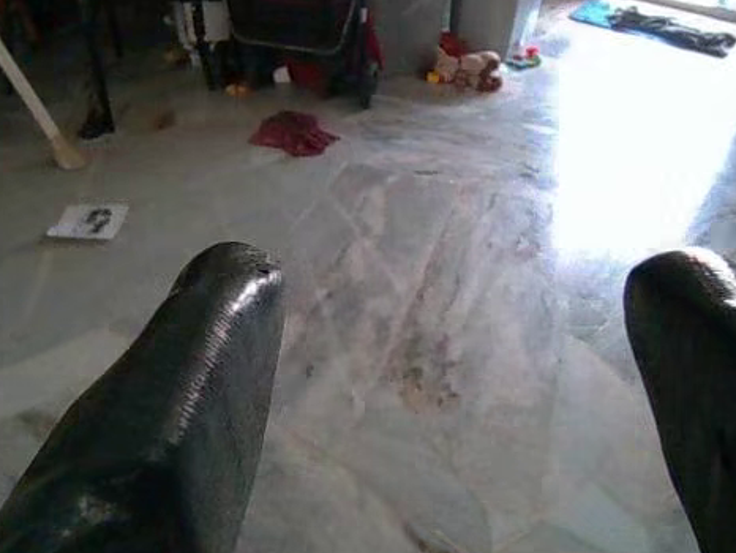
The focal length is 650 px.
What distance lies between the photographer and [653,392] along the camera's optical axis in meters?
0.09

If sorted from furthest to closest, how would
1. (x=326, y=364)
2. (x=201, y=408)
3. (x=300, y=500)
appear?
(x=326, y=364) > (x=300, y=500) > (x=201, y=408)

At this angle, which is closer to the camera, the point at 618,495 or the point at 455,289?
the point at 618,495

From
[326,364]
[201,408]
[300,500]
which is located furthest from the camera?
[326,364]

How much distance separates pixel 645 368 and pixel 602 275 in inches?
52.68

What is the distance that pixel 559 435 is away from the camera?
1034 mm

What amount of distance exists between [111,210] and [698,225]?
137.2cm

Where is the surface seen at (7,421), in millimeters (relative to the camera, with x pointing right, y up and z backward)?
(-545, -218, -1029)

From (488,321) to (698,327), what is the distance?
117.2 centimetres

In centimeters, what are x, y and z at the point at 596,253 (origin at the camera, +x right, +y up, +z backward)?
(51.2, 5.1, -141.2)

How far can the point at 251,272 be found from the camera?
0.307 ft

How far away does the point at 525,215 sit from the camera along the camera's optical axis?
1.51m

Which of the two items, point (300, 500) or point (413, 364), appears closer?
point (300, 500)

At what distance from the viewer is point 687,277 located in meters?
0.09

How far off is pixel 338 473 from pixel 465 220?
0.71 metres

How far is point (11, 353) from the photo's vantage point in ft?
3.71

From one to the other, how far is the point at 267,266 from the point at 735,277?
0.223ft

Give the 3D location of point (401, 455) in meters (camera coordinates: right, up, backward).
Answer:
(0.054, -0.273, -0.996)

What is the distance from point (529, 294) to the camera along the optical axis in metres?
1.30

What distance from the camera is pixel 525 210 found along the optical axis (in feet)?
5.01

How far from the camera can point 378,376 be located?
1112 millimetres

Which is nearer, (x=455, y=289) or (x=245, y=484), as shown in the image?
(x=245, y=484)

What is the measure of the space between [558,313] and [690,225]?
52.7cm
